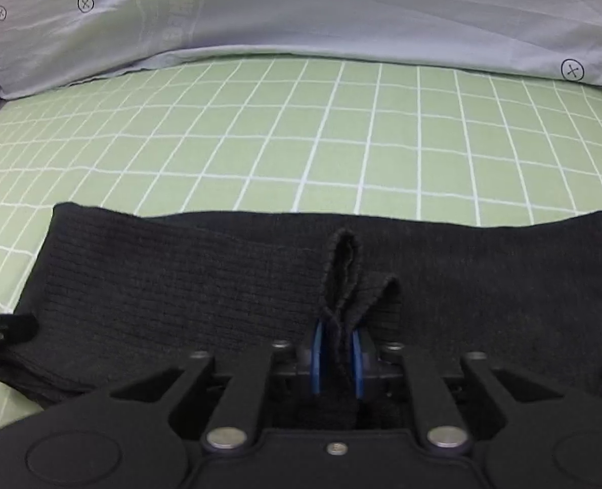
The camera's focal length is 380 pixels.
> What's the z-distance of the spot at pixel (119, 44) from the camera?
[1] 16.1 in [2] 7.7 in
[1]
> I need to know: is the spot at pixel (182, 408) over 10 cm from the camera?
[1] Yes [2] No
[2]
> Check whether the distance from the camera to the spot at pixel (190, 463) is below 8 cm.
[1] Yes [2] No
[1]
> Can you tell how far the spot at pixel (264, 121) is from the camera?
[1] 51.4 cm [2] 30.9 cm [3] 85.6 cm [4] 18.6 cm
[2]
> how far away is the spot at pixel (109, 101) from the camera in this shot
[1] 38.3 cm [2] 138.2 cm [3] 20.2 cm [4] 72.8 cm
[1]
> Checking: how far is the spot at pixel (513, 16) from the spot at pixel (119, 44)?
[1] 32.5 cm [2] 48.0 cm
[2]
